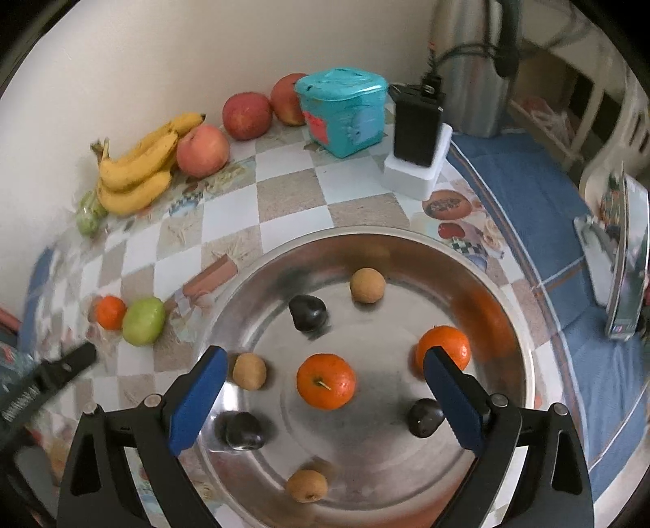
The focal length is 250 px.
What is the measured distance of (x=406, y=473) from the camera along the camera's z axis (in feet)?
0.423

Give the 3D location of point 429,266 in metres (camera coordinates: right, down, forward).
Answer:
(0.076, -0.009, 0.170)

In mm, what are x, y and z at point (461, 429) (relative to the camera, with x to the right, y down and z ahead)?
(49, 54, 67)

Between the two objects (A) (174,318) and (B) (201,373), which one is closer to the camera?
(B) (201,373)

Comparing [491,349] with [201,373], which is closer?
[201,373]

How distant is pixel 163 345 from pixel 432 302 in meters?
0.241

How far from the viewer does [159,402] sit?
0.209 feet

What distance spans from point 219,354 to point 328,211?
0.167 meters

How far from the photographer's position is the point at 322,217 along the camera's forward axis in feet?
0.737

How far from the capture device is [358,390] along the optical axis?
162mm

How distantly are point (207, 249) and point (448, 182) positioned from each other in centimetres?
25.8

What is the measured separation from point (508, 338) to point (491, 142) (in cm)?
27.9

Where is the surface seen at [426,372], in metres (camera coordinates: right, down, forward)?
(0.049, 0.044, 0.106)

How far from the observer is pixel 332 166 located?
25.4 cm

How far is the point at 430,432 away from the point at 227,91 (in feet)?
1.587

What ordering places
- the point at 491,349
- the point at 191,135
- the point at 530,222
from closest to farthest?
the point at 491,349
the point at 530,222
the point at 191,135

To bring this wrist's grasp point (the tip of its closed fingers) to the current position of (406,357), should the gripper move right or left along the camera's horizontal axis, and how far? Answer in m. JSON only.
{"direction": "right", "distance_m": 0.058}

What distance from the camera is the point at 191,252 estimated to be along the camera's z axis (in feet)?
0.767

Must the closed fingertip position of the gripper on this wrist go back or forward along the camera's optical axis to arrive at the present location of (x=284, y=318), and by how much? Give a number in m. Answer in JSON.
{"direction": "forward", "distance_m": 0.059}

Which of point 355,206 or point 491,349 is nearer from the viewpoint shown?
point 491,349

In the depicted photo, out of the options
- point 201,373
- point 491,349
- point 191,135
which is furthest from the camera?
point 191,135

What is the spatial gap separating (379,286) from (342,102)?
17.3 cm

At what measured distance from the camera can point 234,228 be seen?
236 mm

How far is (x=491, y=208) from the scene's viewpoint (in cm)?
20.4

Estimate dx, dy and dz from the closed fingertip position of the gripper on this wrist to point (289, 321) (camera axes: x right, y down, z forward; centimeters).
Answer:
(-2.7, -0.4, 5.9)

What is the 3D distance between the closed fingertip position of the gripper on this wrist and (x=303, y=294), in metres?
0.070

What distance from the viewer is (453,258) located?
0.512 feet
